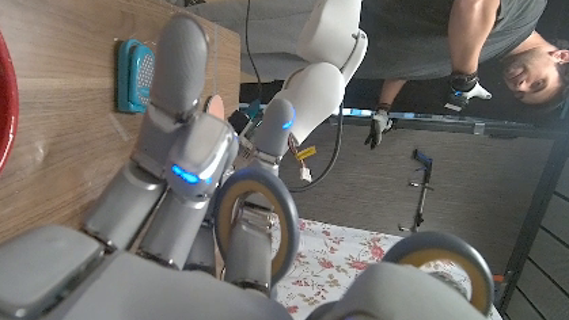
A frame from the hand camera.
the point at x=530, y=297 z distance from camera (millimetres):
1938
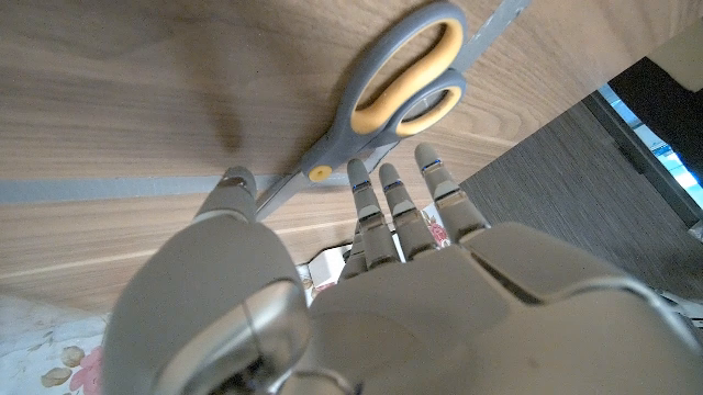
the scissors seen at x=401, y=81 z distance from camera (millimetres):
125
